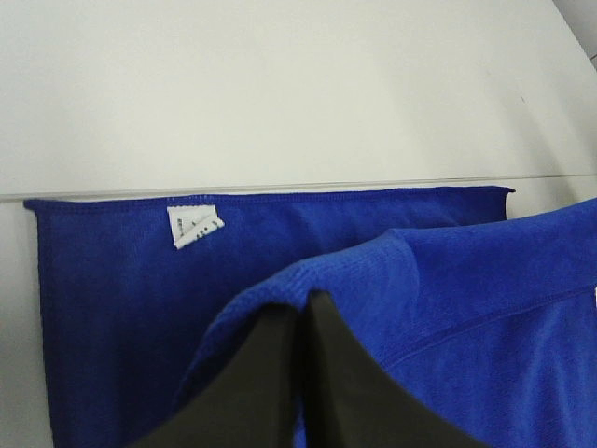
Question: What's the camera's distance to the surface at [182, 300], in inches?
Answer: roughly 8 in

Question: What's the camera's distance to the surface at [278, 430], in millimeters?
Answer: roughly 63 mm

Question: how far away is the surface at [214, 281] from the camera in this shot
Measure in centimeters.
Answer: roughly 22 cm

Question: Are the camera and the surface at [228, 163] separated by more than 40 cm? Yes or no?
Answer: no

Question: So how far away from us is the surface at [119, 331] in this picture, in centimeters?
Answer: roughly 19 cm

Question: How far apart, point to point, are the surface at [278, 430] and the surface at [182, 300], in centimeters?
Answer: roughly 15 cm

